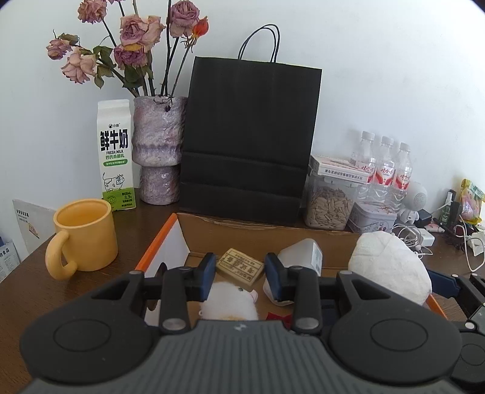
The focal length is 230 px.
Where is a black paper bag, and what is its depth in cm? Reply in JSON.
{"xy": [249, 139], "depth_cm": 42.3}
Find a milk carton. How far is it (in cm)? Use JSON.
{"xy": [115, 155], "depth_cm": 39.4}
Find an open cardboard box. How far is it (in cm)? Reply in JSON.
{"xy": [267, 235], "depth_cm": 31.7}
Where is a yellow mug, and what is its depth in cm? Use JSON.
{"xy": [83, 235], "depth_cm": 24.0}
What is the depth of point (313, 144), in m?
0.520
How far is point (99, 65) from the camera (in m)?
0.321
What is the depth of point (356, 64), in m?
0.431
